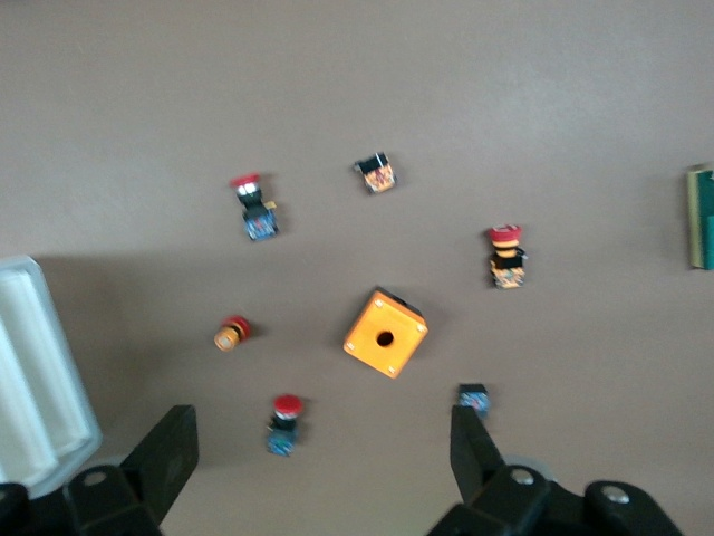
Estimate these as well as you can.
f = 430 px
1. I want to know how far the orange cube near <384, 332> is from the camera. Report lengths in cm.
Looks like 52.8 centimetres.
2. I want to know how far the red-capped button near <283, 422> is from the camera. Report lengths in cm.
Looks like 60.2 centimetres.
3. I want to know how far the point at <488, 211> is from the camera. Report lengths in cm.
Looks like 54.0 centimetres.
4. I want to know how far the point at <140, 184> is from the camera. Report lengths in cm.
Looks like 55.0 centimetres.
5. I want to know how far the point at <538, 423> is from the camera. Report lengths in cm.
Looks like 60.5 centimetres.
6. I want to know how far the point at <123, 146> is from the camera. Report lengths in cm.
Looks like 54.0 centimetres.
